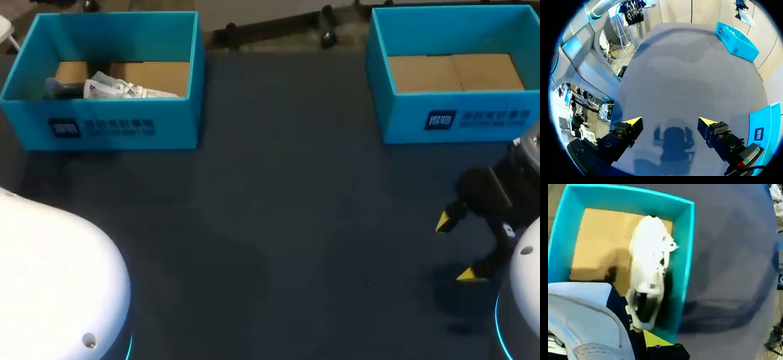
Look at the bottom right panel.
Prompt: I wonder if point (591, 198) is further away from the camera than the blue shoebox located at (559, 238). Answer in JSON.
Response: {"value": true}

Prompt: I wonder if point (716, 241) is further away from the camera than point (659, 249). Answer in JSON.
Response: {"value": true}

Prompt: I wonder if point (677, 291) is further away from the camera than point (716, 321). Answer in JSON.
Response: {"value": false}

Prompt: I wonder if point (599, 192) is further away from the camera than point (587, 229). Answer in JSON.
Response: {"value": false}

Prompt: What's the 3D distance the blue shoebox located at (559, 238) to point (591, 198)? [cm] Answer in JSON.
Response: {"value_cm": 13.5}

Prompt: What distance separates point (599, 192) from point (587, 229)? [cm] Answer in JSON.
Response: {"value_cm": 13.2}

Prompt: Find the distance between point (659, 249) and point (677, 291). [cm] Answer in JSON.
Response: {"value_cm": 10.8}

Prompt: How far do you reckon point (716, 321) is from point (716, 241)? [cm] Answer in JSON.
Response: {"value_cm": 28.5}

